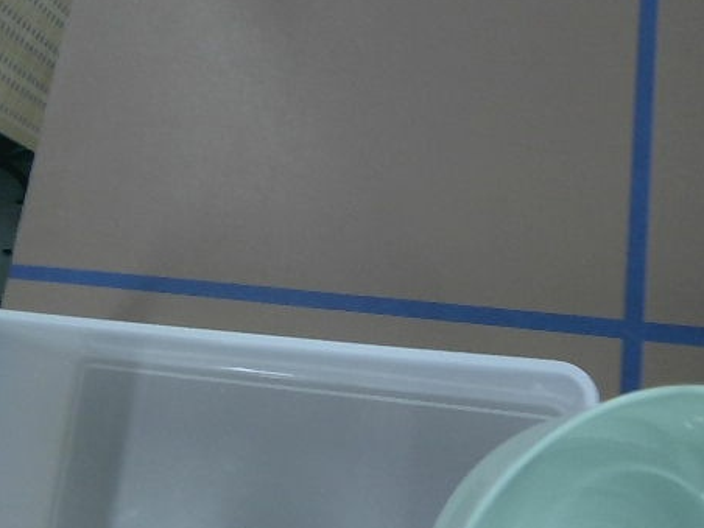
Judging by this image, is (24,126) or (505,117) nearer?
(505,117)

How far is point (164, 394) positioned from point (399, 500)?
154mm

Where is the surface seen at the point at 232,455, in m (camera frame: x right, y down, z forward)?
(-0.067, 0.109, 0.410)

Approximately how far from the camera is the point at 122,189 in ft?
1.573

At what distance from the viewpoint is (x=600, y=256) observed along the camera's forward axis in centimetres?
38.3

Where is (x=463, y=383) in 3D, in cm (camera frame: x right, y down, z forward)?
(6.0, 6.4, 38.5)

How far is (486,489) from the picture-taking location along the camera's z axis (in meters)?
0.182

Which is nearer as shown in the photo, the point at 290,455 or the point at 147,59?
the point at 290,455

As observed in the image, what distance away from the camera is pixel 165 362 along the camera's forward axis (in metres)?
0.436

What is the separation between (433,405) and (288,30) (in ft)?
0.848

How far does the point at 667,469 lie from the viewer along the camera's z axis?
0.728ft

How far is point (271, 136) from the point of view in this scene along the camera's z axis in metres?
0.458

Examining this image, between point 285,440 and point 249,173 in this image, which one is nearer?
point 285,440

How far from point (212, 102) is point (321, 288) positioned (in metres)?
0.151

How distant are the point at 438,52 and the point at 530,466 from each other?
292 mm

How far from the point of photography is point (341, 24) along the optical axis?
46.5 centimetres

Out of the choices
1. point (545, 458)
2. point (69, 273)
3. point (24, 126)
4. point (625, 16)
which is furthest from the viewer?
point (24, 126)

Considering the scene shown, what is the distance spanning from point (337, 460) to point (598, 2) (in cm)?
30.1

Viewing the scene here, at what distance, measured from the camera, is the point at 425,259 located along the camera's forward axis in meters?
0.410

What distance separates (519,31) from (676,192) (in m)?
0.132

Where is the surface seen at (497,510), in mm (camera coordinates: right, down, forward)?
(44, 75, 218)

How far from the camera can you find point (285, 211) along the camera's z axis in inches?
17.41

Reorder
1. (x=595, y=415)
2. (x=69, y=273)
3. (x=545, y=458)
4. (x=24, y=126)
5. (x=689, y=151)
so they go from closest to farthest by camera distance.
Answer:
1. (x=595, y=415)
2. (x=545, y=458)
3. (x=689, y=151)
4. (x=69, y=273)
5. (x=24, y=126)
